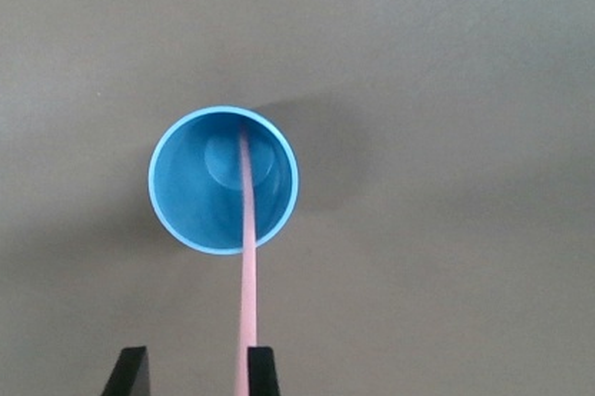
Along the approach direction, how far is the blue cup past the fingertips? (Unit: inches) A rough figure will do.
8 in
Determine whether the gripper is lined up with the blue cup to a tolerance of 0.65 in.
No
